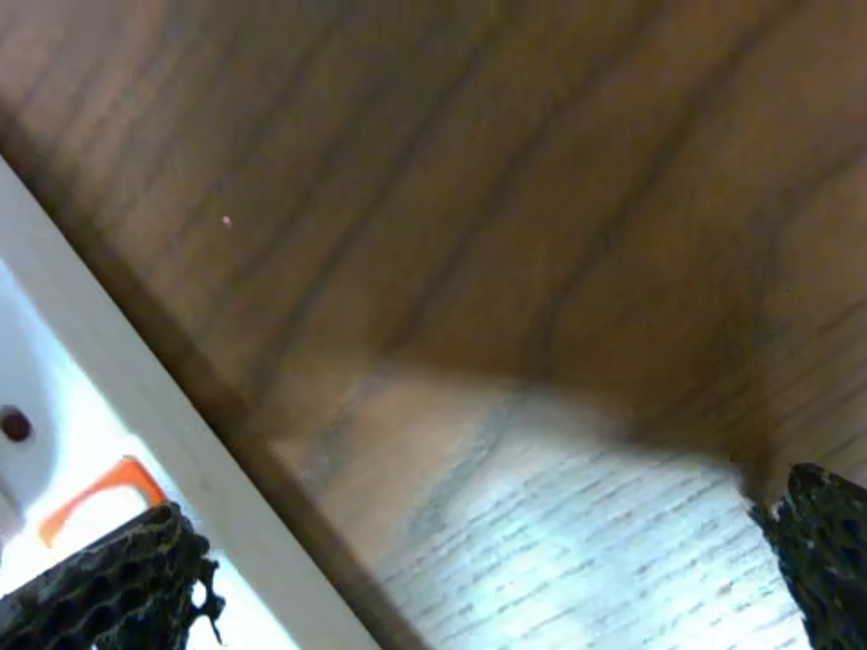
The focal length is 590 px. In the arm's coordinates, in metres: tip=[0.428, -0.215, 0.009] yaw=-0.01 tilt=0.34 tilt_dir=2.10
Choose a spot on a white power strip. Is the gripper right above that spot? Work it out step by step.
White power strip: at (38, 399)
Spot straight below the gripper: (479, 495)
Gap right in the picture ~ -0.074 m
Gap up in the picture ~ 0.020 m
Picture right, in the arm's axes = (cos(yaw), sin(yaw)) = (cos(-0.01), sin(-0.01)) = (1.000, -0.010)
Picture up, in the arm's axes = (-sin(yaw), cos(yaw)) = (0.010, 1.000)
Move = gap right * picture right + gap up * picture up = -0.074 * (1.000, -0.010) + 0.020 * (0.010, 1.000) = (-0.074, 0.021) m
Goal = tip + move = (0.428, -0.215) + (-0.074, 0.021) = (0.354, -0.194) m
Length of the move = sqrt((-0.074)**2 + 0.021**2) = 0.077 m
Lined up (within 0.02 m)? 0.077 >= 0.02, so no
